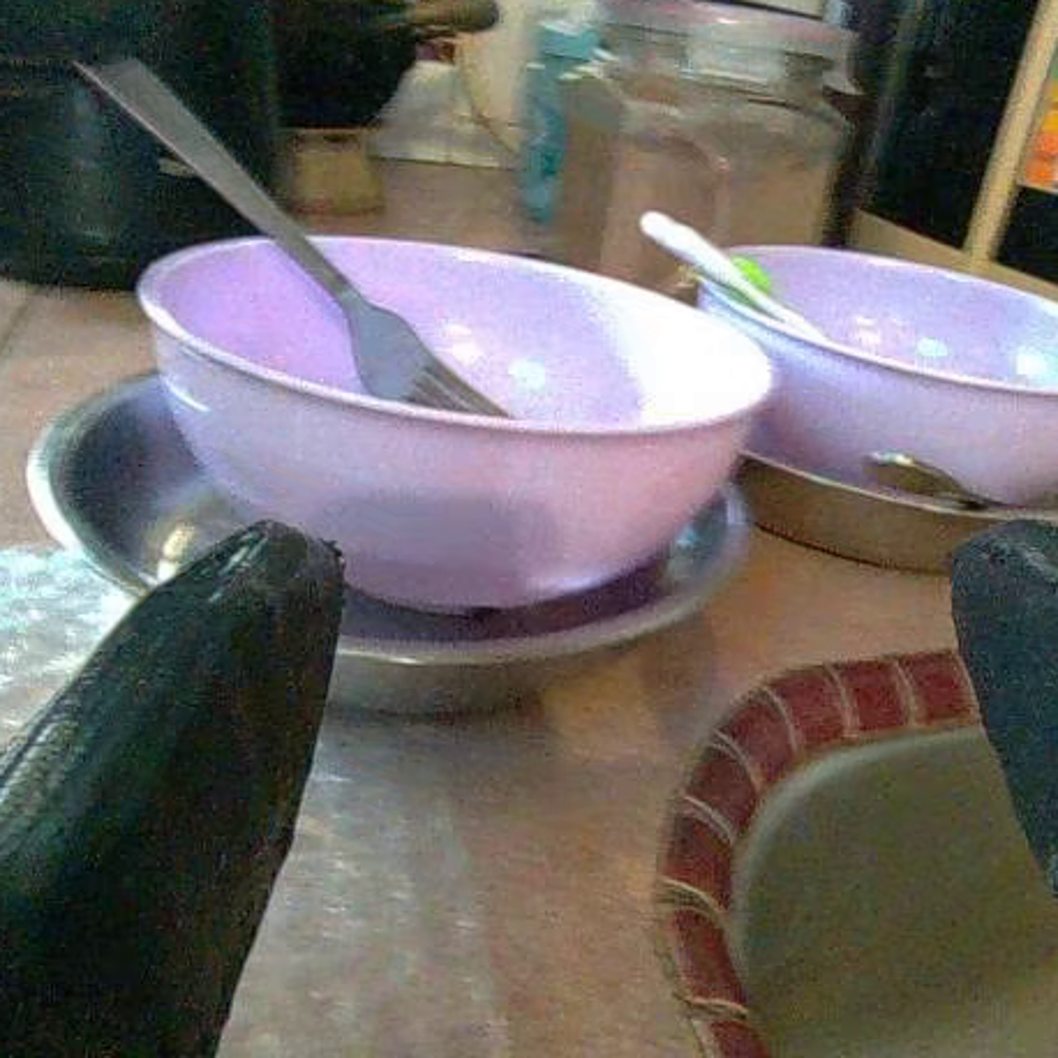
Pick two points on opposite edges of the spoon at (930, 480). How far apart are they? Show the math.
Actual span ≈ 3.7 cm
Opposite edges: (864, 461), (989, 497)
Apparent span = sqrt((989 - 864)^2 + (497 - 461)^2) = 130 px
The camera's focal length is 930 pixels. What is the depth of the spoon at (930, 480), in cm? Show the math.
Depth = focal length * actual span / apparent span = 930 * 3.7 / 130 = 26.5 cm
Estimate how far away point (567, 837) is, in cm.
16.5
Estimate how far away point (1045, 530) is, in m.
0.09
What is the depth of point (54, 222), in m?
0.38
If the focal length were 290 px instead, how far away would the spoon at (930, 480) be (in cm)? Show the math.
Depth = focal length * actual span / apparent span = 290 * 3.7 / 130 = 8.3 cm
